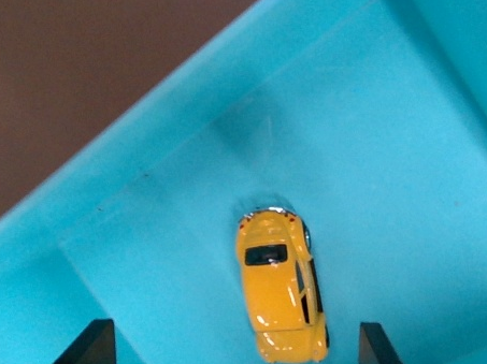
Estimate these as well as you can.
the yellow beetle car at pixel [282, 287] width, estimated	4.5 centimetres
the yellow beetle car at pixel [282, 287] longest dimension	9.8 centimetres
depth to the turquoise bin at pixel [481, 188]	24.2 centimetres
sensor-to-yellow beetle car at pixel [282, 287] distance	23.7 centimetres
